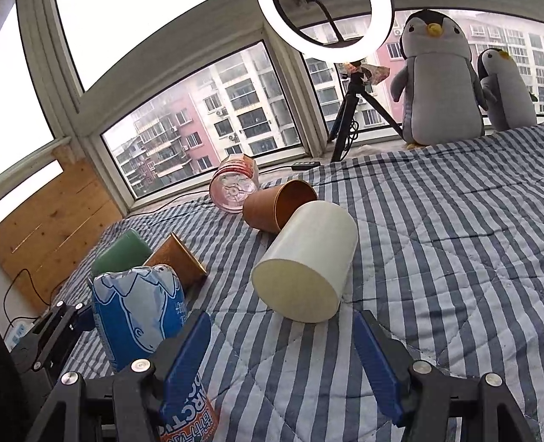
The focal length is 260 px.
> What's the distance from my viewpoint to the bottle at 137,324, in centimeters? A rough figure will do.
That's 13 cm.
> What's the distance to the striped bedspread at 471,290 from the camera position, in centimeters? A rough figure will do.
17 cm or so.
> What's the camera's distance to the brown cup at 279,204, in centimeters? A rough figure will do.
Roughly 32 cm.
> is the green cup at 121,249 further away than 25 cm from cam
Yes
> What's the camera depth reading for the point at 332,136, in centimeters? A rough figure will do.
It's roughly 59 cm from the lens.
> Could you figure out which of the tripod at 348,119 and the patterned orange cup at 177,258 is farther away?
Probably the tripod.
